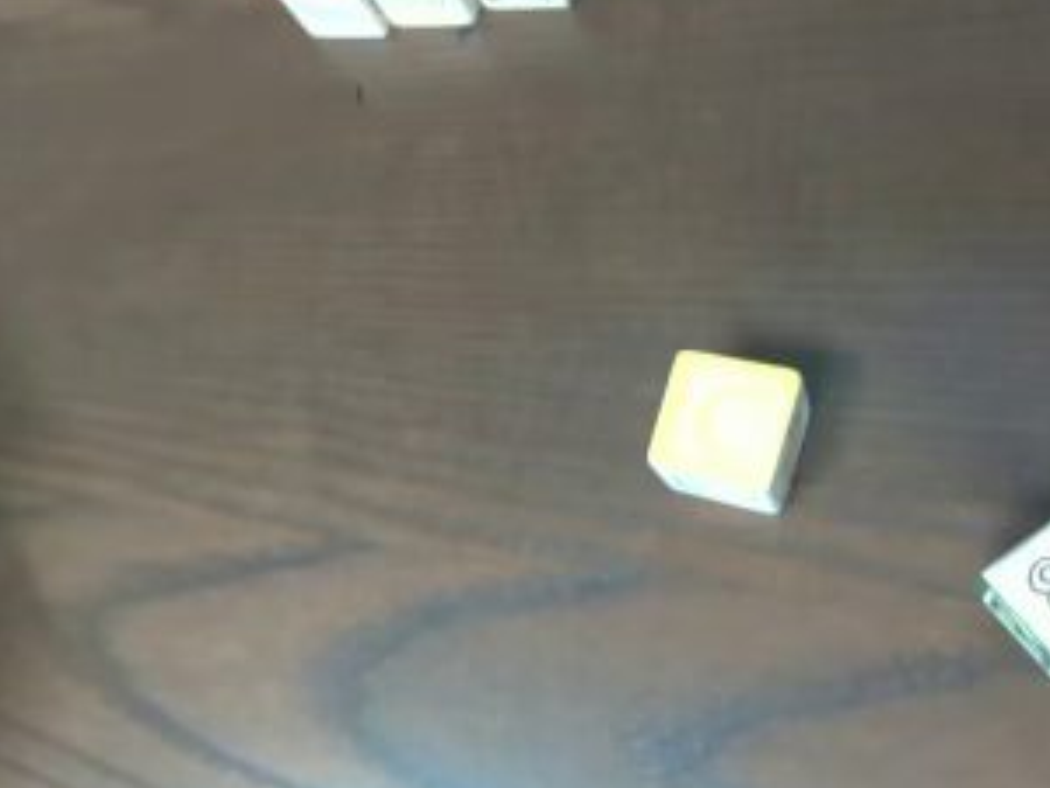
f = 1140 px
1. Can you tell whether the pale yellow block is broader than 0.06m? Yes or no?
No.
